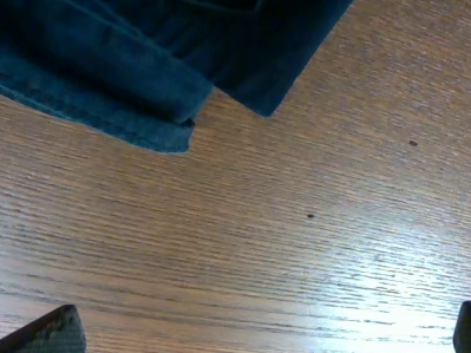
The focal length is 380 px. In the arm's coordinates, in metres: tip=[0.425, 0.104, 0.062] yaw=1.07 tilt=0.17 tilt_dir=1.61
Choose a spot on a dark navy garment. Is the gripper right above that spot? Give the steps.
Dark navy garment: pixel (130, 57)
Going straight down, the gripper lands at: (246, 208)
Offset right in the image ≈ -0.033 m
Offset up in the image ≈ 0.062 m
Image right, in the arm's axes = (cos(yaw), sin(yaw)) = (cos(1.07), sin(1.07)) = (0.480, 0.877)
Image up, in the arm's axes = (-sin(yaw), cos(yaw)) = (-0.877, 0.480)
Move = offset right × image right + offset up × image up = -0.033 × (0.480, 0.877) + 0.062 × (-0.877, 0.480) = (-0.070, 0.001) m
Goal = tip + move = (0.425, 0.104) + (-0.070, 0.001) = (0.355, 0.105) m
Length of the move = √((-0.070)² + 0.001²) = 0.070 m
Lined up (within 0.02 m)? 0.070 ≥ 0.02, so no
